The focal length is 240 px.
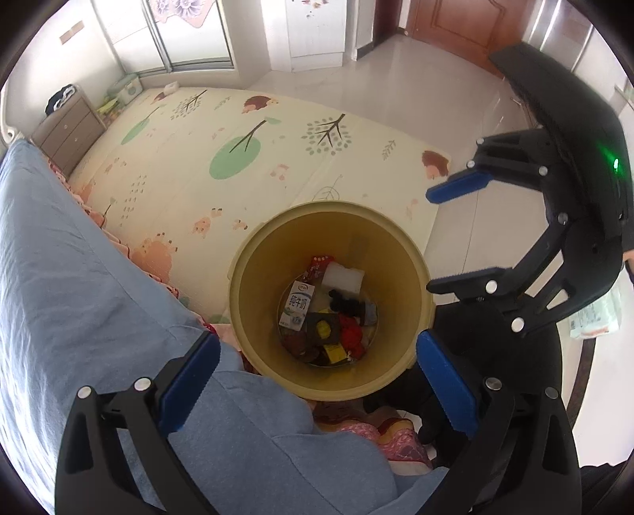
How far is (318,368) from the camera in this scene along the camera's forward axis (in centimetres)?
48.6

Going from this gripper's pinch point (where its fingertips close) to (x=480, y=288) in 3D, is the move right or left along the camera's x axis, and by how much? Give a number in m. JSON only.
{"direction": "right", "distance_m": 0.097}

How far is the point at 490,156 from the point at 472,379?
16.0 cm

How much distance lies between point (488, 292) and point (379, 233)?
273 mm

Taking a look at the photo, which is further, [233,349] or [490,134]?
[490,134]

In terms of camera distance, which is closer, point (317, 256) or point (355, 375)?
point (355, 375)

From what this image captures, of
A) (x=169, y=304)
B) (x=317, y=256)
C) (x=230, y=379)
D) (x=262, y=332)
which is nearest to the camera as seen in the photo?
(x=230, y=379)

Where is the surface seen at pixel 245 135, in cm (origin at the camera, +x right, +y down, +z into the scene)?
(-27.1, -47.8, 77.9)

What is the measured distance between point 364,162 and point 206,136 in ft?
2.018

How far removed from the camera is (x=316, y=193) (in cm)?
68.9

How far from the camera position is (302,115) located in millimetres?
810

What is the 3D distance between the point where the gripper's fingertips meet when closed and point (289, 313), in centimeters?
42.2

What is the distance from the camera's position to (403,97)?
883 mm

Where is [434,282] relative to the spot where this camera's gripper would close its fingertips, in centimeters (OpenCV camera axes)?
(7.6, -2.4, 1.8)

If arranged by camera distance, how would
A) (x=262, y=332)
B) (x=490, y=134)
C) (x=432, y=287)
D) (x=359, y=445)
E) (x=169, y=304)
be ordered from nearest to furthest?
1. (x=432, y=287)
2. (x=359, y=445)
3. (x=169, y=304)
4. (x=262, y=332)
5. (x=490, y=134)

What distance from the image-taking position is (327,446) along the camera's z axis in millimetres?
162

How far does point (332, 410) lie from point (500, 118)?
1565 millimetres

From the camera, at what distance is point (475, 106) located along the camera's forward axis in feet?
2.986

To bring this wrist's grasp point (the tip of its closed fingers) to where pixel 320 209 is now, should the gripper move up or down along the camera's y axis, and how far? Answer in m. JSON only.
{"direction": "up", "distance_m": 0.121}

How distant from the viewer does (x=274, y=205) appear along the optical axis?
67.5cm

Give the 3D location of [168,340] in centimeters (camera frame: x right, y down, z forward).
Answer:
(-15.6, 7.8, 21.0)

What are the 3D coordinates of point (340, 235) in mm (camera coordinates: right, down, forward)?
(40, -55, 444)

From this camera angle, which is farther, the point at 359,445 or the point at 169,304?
the point at 169,304

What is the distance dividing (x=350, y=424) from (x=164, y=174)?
3.093 feet

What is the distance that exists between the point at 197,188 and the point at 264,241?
0.511 m

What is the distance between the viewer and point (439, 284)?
0.145 m

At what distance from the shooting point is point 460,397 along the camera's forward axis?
65mm
